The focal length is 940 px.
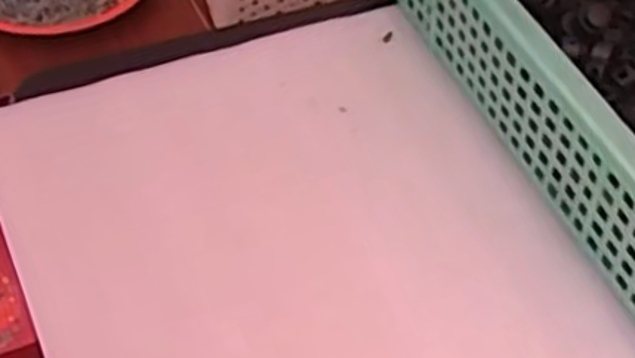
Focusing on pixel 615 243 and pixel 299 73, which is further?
pixel 299 73

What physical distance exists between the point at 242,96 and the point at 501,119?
0.135 meters

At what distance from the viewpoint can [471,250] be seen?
1.481ft

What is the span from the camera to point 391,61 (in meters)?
0.524

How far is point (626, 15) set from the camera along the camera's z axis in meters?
0.537

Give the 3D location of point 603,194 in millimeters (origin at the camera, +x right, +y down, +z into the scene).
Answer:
(119, 7, 404)

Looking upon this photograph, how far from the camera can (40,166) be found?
460mm

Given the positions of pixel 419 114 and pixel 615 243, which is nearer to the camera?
pixel 615 243

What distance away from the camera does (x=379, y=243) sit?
0.454 m

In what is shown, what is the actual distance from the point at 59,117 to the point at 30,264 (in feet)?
0.326

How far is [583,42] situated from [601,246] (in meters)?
0.140

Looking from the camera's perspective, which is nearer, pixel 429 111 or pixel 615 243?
pixel 615 243

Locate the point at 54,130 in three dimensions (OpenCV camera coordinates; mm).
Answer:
(-137, -25, 479)

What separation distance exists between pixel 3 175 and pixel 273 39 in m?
0.172

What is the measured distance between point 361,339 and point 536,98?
133 mm

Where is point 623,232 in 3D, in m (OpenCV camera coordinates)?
(0.126, 0.022, 0.399)

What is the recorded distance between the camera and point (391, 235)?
0.457 meters

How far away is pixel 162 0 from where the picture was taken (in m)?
0.836

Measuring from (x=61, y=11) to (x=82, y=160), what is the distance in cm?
40.9

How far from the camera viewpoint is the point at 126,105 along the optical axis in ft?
1.632

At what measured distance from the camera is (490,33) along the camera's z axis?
1.462 feet
